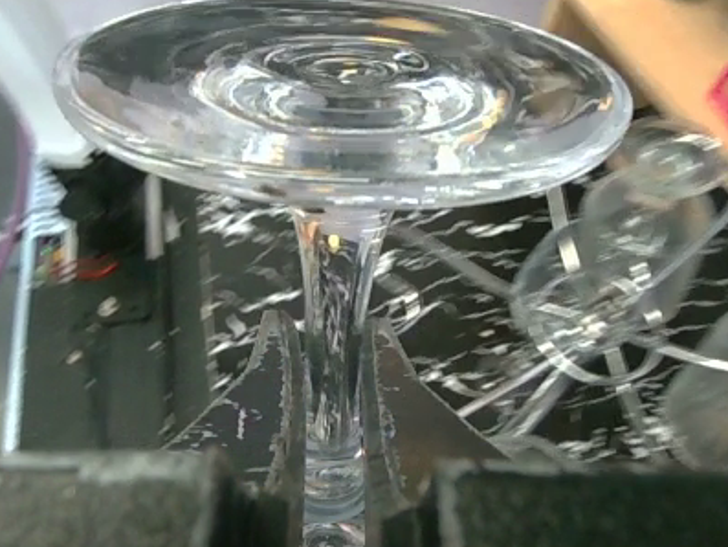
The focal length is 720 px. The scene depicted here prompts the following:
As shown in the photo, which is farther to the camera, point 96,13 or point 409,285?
point 96,13

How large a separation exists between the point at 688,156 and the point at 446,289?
1.197 feet

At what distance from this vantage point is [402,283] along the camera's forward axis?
2.331 feet

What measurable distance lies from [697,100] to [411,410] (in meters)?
0.573

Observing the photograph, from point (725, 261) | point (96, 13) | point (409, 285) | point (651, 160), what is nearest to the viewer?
point (651, 160)

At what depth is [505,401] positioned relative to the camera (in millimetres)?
652

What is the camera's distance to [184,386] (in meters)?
0.633

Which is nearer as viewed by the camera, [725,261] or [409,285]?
[409,285]

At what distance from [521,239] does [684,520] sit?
73.9 cm

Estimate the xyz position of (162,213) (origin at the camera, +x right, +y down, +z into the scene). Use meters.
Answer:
(-0.208, -0.062, 0.736)

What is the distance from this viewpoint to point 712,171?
35.8 centimetres

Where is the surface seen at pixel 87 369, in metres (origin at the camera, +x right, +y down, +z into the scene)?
(-0.242, 0.084, 0.624)

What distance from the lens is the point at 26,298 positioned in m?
0.657

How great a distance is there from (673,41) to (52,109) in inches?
20.41

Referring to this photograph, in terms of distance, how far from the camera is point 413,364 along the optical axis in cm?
66.4

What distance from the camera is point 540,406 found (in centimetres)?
64.2

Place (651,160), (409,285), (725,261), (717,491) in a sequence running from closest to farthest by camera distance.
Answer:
(717,491)
(651,160)
(409,285)
(725,261)

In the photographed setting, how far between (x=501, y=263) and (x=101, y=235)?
0.393 m

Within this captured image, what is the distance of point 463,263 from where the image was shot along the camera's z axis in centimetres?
73.2

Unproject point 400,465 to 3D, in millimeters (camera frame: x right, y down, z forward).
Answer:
(4, 21, 78)

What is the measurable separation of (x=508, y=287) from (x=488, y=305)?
0.032 m

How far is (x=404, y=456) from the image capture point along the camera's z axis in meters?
0.080
